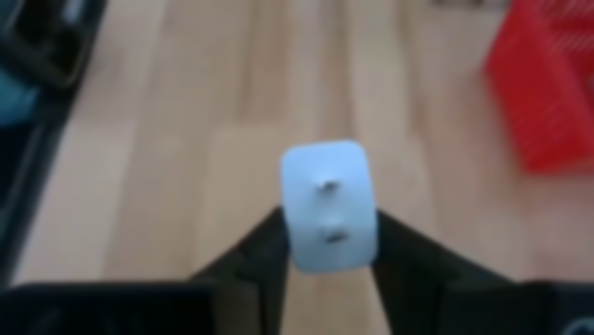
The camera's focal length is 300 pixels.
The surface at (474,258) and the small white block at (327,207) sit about 12.6 centimetres from each other.
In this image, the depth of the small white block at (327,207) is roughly 8.7 centimetres.
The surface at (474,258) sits 16.6 centimetres from the camera.
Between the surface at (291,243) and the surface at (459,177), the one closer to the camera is the surface at (291,243).
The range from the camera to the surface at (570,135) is 15.7 centimetres.
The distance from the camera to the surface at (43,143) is 18.7 centimetres.
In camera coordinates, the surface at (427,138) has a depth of 19.2 centimetres.
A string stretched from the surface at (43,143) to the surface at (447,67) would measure 27.4 centimetres.
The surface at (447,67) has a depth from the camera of 21.3 centimetres.
